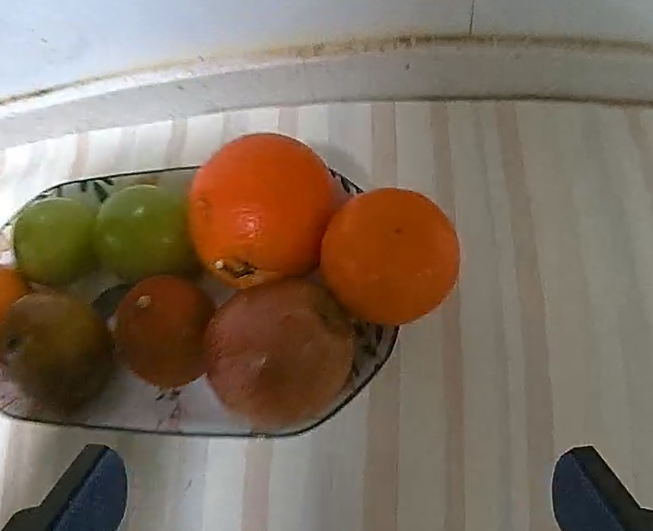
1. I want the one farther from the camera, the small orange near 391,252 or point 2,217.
point 2,217
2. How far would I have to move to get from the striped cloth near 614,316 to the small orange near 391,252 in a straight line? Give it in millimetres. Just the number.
144
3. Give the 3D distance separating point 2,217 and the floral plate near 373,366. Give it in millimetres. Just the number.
302
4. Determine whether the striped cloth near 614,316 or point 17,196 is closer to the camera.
striped cloth near 614,316
